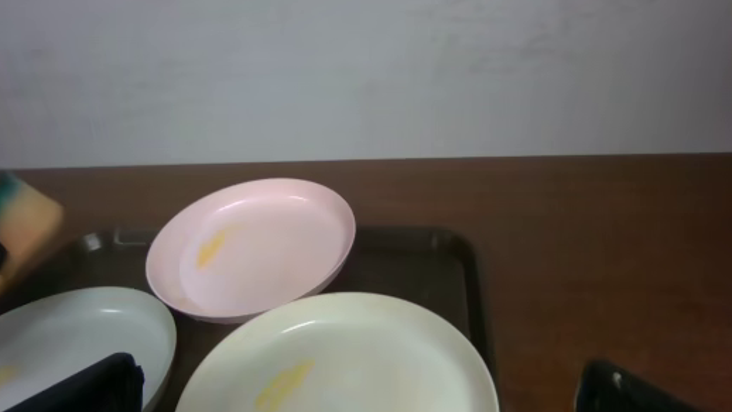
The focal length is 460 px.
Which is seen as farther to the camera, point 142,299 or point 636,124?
point 636,124

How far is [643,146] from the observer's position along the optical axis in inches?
23.08

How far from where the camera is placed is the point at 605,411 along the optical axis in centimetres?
8.5

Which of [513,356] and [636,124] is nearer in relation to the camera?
[513,356]

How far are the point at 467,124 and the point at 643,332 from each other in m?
0.34

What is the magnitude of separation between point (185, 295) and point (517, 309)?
27.2 cm

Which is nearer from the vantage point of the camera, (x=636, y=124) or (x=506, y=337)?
(x=506, y=337)

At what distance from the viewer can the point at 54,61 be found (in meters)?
0.61

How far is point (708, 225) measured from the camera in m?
0.44

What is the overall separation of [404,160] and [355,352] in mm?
354

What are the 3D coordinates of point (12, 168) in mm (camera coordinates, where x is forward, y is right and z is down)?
(708, -560, -59)

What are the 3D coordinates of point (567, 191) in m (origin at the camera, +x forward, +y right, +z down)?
(0.516, 0.225, -0.017)

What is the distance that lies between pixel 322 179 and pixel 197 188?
16.4 cm

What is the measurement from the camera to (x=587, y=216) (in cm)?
46.5

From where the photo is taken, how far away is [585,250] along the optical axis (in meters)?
0.41

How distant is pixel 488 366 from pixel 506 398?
0.03 metres

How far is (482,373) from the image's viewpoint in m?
0.28

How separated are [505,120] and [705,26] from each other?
0.23 metres

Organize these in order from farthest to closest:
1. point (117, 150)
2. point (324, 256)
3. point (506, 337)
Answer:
point (117, 150)
point (324, 256)
point (506, 337)

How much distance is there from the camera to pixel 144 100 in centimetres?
62.9

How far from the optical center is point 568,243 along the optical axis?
0.43m

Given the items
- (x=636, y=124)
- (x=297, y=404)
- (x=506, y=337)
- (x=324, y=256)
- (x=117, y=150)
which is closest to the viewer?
(x=297, y=404)

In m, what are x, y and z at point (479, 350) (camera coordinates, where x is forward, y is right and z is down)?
(0.319, 0.079, 0.101)
